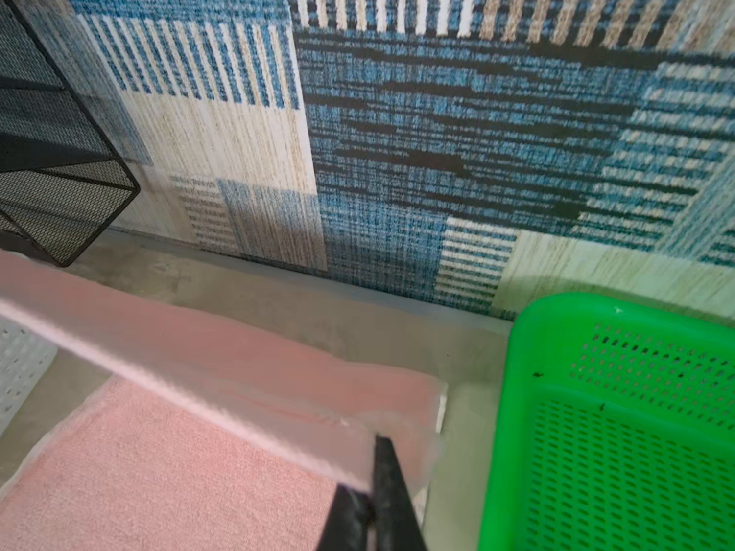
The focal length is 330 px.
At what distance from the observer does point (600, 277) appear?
32.3 centimetres

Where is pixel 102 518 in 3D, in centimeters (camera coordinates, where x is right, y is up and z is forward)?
(-21.6, -18.5, 27.1)

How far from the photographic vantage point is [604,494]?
0.26 metres

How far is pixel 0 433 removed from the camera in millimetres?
313

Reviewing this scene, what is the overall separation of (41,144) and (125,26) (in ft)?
0.70

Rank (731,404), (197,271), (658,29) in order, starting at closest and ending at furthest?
(658,29) < (731,404) < (197,271)

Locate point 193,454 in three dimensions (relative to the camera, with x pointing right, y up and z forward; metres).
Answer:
(-0.156, -0.150, 0.298)

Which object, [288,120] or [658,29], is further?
[288,120]

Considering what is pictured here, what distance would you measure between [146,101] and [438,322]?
14.93 inches

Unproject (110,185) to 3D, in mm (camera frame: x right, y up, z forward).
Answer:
(-319, 105, 414)

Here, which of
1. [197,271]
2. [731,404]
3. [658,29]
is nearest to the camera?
[658,29]

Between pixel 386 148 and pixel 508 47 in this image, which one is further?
pixel 386 148

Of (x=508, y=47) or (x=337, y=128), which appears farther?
(x=337, y=128)

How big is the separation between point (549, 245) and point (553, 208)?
0.134 ft

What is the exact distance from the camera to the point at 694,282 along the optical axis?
0.30m

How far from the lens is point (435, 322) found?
0.37 metres

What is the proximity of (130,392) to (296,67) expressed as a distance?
33.2 cm

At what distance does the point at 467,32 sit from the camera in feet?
0.73

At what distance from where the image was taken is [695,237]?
27.0 cm

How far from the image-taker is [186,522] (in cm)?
26.6

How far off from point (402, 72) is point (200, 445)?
0.34 metres

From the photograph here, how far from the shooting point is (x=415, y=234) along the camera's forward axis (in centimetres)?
35.7

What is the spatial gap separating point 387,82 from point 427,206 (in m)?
0.11
